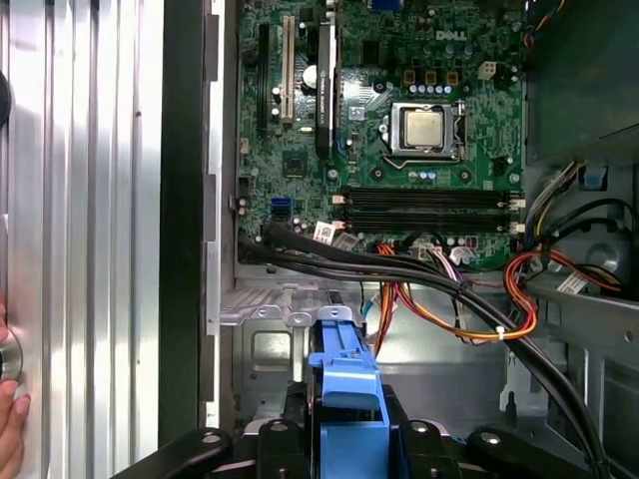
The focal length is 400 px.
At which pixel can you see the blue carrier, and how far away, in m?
(344, 383), 0.119 m

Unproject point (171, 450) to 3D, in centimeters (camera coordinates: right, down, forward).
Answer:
(-3.6, 5.0, 9.5)

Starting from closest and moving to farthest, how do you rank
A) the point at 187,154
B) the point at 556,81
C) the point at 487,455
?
the point at 487,455 → the point at 187,154 → the point at 556,81

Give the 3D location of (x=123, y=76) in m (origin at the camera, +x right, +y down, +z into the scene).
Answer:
(-0.178, -0.152, 0.354)

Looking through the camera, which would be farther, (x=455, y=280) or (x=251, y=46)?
(x=251, y=46)

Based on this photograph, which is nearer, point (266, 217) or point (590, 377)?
point (590, 377)

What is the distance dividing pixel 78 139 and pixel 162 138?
23.0 cm

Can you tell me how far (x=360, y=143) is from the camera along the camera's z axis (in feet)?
1.117

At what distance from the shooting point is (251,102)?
1.112ft

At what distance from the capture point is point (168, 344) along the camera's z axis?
0.595 ft

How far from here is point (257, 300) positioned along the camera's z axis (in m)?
0.258

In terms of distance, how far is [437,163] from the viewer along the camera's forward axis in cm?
34.0

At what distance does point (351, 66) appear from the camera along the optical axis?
34.1 cm

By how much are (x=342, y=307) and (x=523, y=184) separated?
24.2cm

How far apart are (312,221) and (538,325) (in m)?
0.203

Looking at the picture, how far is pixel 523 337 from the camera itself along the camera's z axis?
0.262 meters

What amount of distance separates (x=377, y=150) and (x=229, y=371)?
229mm

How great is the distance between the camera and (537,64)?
1.104ft
